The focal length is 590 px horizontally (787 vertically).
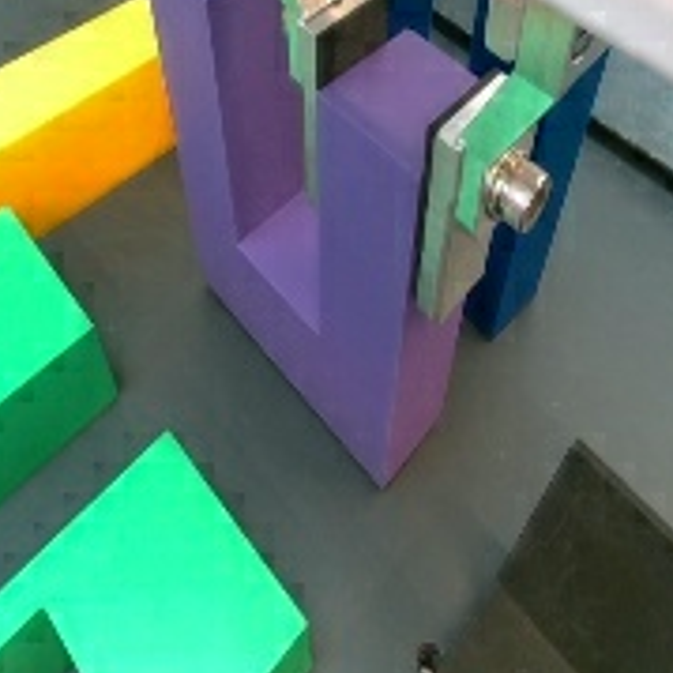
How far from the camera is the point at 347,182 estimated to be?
146 millimetres

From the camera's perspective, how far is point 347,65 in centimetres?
14.5

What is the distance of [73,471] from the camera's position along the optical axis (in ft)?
0.654

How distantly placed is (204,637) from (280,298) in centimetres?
9.1

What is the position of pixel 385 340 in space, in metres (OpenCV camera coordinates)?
(0.014, 0.001, 0.165)

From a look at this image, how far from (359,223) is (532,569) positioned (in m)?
0.091

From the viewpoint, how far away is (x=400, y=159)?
5.04 inches

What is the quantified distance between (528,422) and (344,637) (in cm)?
8.8

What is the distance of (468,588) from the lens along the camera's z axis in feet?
0.595

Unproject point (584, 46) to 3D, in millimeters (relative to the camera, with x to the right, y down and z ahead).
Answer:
(43, -38, 100)

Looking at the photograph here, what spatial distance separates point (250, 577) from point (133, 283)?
0.123 metres

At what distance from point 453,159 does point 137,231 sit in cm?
17.4

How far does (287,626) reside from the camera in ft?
0.479

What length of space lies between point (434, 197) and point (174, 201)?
16.6 cm

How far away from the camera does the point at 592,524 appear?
160 millimetres

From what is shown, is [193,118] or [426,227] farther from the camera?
[193,118]

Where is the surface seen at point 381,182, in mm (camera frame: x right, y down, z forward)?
(10, -27, 136)

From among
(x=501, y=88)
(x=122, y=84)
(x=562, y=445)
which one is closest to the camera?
(x=501, y=88)

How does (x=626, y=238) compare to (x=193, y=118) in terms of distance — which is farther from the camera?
(x=626, y=238)

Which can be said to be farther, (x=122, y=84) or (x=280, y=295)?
(x=122, y=84)

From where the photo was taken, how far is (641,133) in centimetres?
27.3

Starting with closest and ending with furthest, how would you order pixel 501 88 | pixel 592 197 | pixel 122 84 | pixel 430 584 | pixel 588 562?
pixel 501 88, pixel 588 562, pixel 430 584, pixel 122 84, pixel 592 197

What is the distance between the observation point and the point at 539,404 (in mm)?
214
